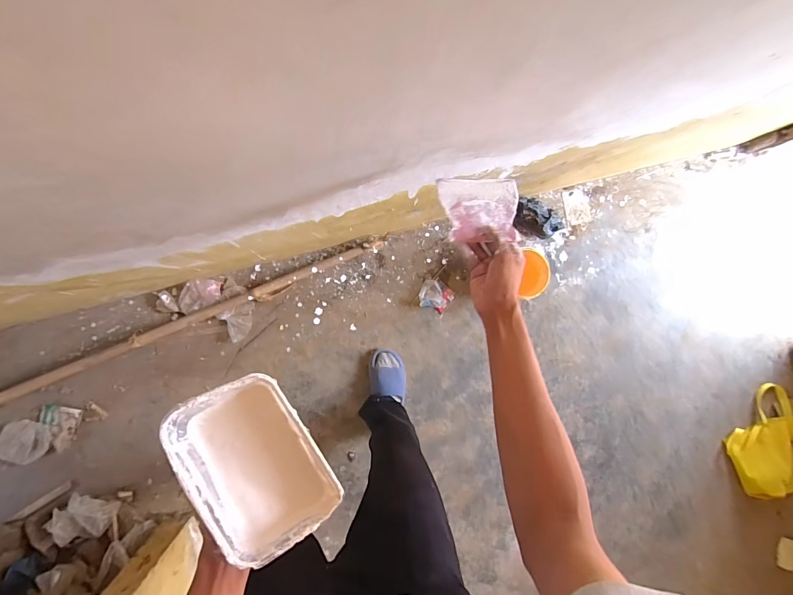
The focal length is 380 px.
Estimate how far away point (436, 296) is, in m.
1.338
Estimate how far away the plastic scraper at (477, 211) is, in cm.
56.5
